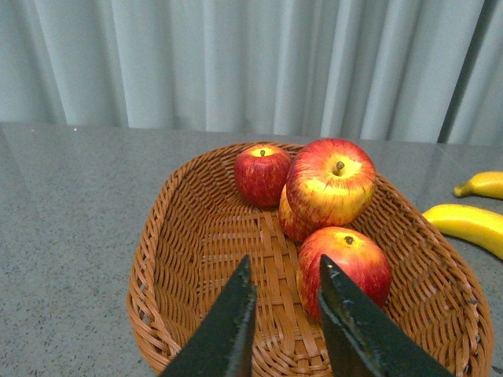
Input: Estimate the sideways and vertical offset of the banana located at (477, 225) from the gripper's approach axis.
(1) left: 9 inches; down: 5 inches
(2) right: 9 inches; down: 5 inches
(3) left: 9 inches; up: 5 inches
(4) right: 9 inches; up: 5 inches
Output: 2
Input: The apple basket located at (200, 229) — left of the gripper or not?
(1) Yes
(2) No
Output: 1
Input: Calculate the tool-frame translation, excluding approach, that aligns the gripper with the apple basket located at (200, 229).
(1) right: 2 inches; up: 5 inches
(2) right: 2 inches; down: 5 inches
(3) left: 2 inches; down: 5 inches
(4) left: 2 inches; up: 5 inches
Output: 3
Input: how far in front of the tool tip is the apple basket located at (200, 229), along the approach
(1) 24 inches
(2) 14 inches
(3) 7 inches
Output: 3
